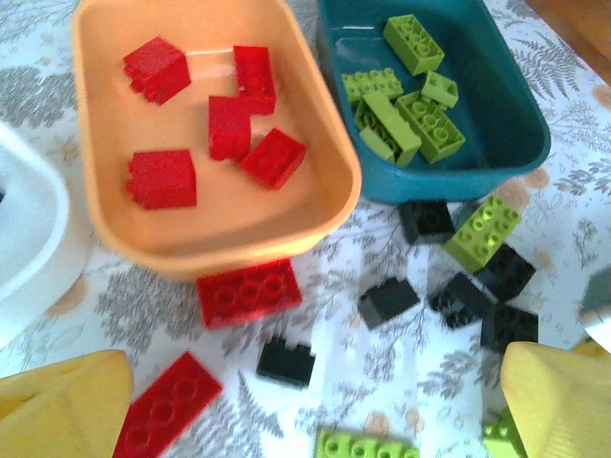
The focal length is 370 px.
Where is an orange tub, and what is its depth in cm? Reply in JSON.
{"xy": [242, 224], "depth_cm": 28.1}
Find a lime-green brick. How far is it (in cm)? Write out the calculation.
Position in the image: (475, 242)
Edge pixels: (469, 219), (499, 247)
Size in pixels = sqrt((499 - 469)**2 + (247 - 219)**2) = 41 px
Physical size ~ 3.1 cm
Depth = focal length * physical size / size in pixels = 370 * 3.1 / 41 = 28.0 cm
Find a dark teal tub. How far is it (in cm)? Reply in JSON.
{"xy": [497, 114], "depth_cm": 33.2}
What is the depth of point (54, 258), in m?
0.197
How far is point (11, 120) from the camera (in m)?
0.293
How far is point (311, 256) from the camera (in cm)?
28.2
